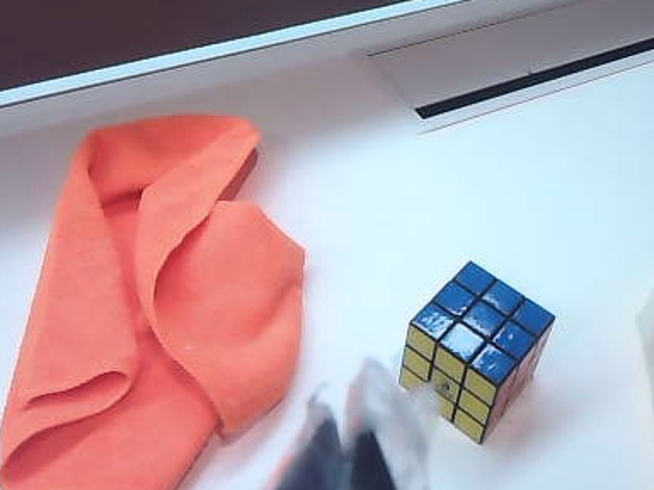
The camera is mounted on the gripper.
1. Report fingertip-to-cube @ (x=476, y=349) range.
About 30.8 cm from the cube @ (x=476, y=349).
